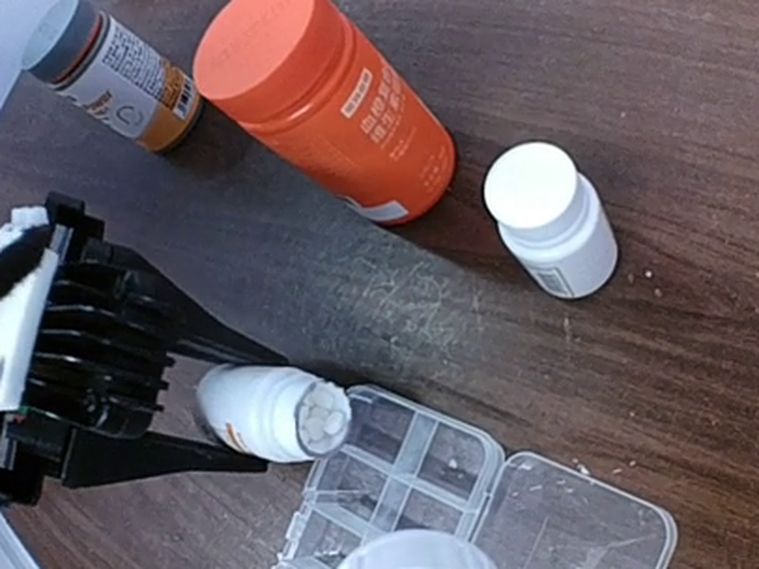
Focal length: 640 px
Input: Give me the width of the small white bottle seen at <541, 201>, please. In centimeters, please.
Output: 3.2 centimeters
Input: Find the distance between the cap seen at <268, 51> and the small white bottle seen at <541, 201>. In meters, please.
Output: About 0.094 meters.
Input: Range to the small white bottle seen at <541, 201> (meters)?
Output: It's 0.177 meters away.
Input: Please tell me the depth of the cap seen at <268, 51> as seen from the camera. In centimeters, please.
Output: Depth: 18.1 centimeters.
